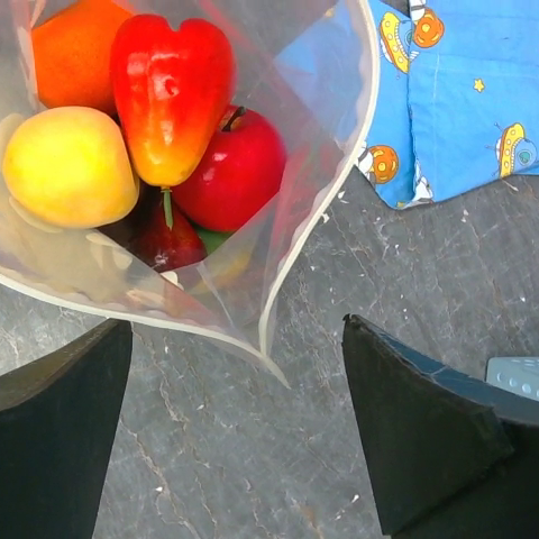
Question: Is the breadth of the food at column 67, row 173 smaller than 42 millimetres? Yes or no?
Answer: No

